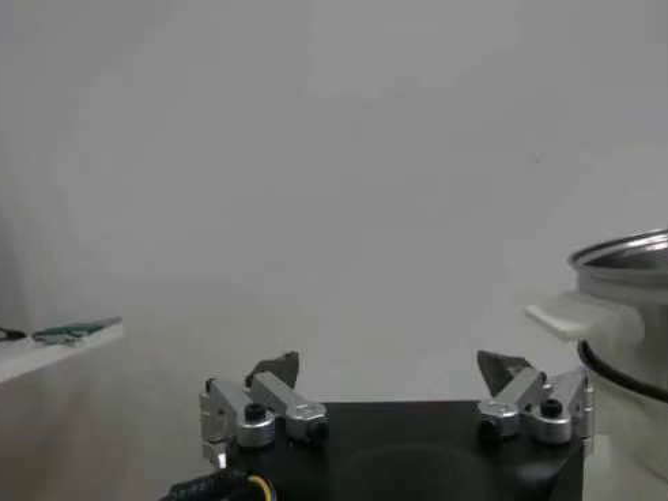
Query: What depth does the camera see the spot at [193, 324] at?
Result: 0.687m
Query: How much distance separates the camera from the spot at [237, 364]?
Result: 0.679m
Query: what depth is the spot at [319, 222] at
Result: 0.646m
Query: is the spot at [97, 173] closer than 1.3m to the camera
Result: yep
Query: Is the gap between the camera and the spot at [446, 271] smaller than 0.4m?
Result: nope
